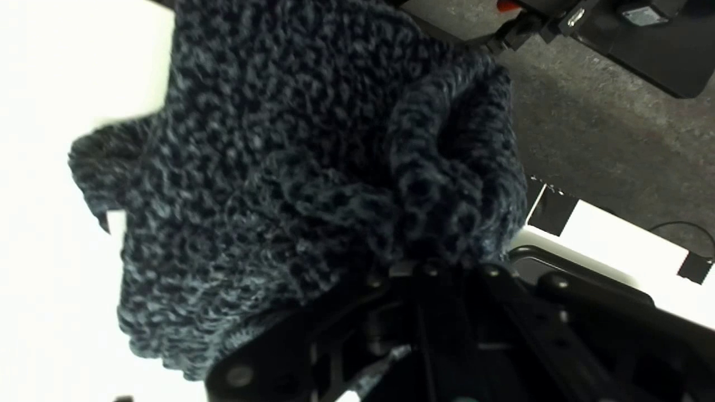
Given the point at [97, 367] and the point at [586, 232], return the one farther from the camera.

the point at [586, 232]

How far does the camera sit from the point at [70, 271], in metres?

about 0.390 m

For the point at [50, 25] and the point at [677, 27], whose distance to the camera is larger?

the point at [677, 27]

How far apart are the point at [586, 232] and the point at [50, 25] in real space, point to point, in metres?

about 0.580 m

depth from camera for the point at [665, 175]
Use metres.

about 1.467 m

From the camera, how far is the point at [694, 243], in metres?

about 1.580 m

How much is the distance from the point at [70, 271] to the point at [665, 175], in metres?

about 1.747 m

